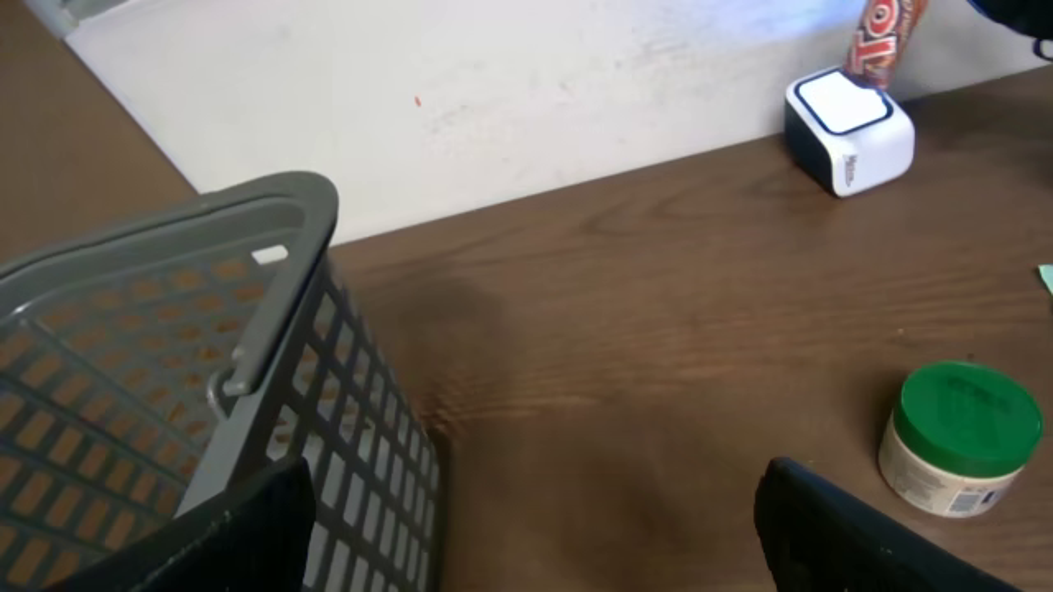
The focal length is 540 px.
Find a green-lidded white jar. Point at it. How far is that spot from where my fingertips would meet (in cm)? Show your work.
Where the fingertips would meet: at (525, 485), depth ≈ 9.5 cm
Green-lidded white jar: at (963, 433), depth ≈ 29.8 cm
Forward = object depth − fingertip depth = 29.8 − 9.5 = 20.3 cm
Right of the fingertips ≈ 24.5 cm
Down from the fingertips ≈ 4.4 cm
Total distance = √(forward² + right² + down²) = √(20.3² + 24.5² + 4.4²) = 32.1 cm
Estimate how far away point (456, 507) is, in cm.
45.4
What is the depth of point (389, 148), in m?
0.706
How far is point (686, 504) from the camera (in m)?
0.399
